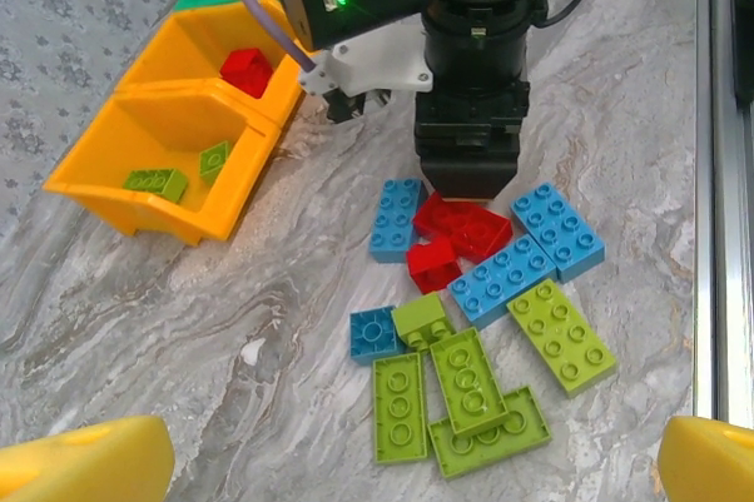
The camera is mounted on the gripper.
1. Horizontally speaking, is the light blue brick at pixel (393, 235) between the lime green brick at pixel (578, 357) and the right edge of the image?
No.
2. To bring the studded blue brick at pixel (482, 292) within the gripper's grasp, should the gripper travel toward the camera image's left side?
No.
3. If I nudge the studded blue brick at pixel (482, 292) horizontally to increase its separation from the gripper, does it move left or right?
Right.
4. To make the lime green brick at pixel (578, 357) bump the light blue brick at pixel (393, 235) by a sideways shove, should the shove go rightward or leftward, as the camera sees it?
Leftward.
